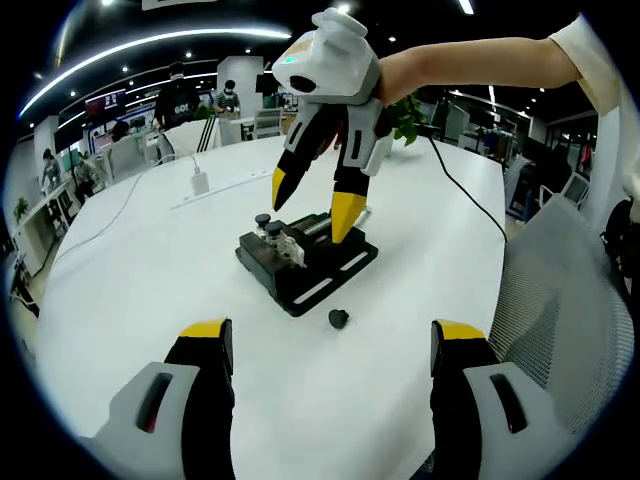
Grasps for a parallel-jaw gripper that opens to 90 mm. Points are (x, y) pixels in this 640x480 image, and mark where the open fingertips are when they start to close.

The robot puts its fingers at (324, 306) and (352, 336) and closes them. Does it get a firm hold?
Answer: Yes

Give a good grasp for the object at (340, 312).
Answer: [[317, 318], [357, 324]]

